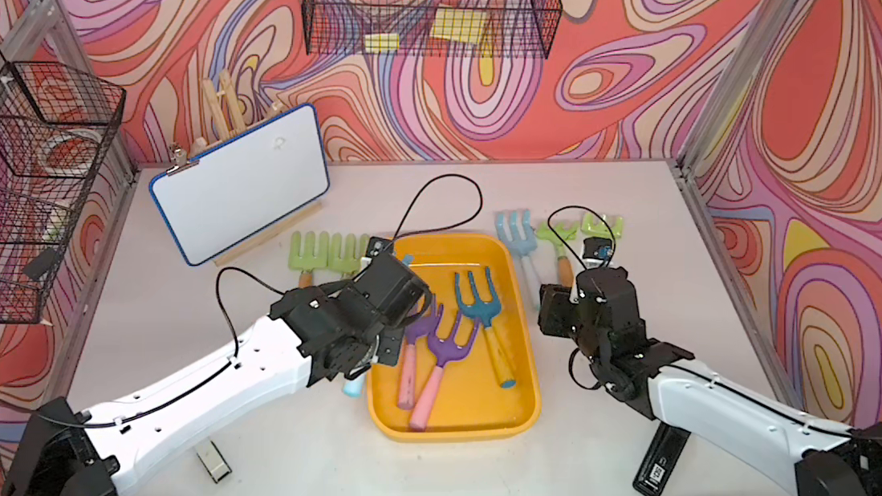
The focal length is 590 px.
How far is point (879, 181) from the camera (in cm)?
78.5
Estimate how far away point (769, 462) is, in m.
0.495
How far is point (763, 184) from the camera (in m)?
1.031
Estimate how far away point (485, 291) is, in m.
1.028
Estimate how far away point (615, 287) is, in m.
0.673
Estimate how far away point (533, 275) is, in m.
1.038
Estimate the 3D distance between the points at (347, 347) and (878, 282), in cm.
73.8
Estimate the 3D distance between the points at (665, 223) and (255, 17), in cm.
85.4
